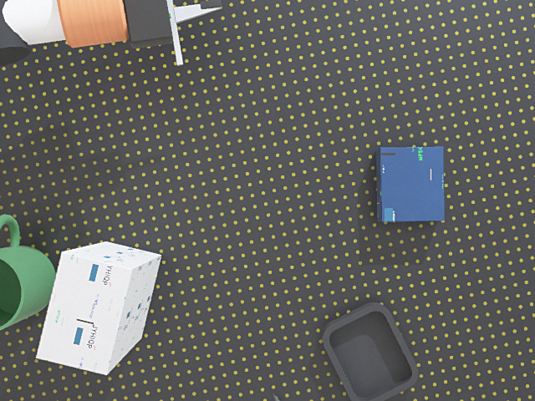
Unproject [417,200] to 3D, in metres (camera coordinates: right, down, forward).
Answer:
(0.166, 0.000, 0.796)

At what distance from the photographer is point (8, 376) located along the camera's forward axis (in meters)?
0.825

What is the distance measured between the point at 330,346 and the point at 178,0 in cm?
43.1

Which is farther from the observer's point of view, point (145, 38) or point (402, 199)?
point (402, 199)

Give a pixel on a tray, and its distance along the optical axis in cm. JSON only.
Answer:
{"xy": [369, 353], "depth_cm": 82.2}

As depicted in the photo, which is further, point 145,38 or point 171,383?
point 171,383

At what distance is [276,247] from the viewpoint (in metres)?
0.826

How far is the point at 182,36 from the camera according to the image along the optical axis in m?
0.827

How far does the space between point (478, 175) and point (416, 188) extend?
8.5 centimetres

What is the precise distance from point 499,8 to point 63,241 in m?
0.568

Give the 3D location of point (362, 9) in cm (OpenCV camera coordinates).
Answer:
(10.9, -22.0, 82.8)

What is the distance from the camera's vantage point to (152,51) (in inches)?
32.57

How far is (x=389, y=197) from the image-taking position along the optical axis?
796mm

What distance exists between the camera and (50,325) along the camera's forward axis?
64.6 centimetres

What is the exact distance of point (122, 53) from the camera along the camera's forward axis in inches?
32.57

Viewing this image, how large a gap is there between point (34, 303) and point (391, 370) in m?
0.402

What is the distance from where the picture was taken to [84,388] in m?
0.825
